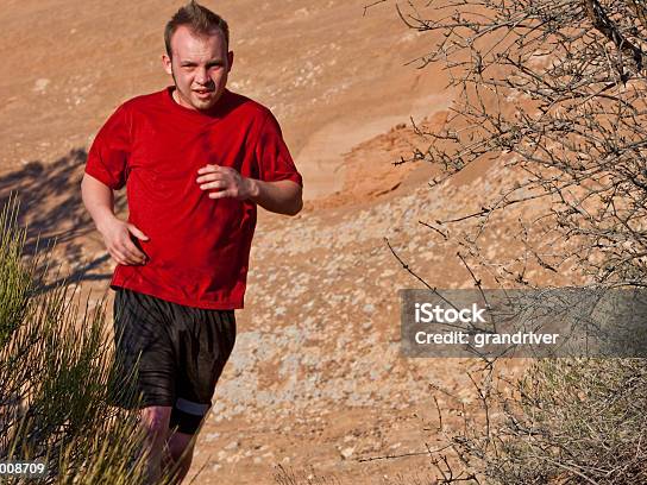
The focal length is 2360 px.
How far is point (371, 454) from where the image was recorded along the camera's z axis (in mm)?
18998

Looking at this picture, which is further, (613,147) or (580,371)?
(580,371)

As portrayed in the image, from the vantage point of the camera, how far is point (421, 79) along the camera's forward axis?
3268 cm

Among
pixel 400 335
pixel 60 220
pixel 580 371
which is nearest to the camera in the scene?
pixel 580 371

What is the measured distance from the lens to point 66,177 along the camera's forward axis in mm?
36802

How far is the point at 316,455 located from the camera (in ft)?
63.9

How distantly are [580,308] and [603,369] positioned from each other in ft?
2.04

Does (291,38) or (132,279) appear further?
(291,38)

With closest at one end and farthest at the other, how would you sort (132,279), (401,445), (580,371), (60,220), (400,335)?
(132,279) < (580,371) < (401,445) < (400,335) < (60,220)

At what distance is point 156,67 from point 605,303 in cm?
3026

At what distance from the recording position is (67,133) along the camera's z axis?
39303 millimetres

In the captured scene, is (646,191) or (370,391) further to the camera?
(370,391)

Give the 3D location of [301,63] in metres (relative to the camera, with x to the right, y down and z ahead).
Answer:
(-0.35, -2.83, 37.31)

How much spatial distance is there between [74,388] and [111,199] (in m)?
0.97

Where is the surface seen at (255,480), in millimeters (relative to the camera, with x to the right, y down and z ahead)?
(-554, 1931, 19112)

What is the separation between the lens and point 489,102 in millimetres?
28662

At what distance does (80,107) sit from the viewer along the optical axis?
41.2 m

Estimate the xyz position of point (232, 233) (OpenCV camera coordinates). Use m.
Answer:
(-0.33, -0.03, 8.67)

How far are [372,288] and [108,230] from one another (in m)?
15.8

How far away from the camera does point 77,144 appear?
38364 mm

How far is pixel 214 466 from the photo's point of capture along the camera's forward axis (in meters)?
20.0

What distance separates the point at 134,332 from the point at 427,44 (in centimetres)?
2581

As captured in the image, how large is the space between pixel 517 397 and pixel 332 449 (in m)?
2.18
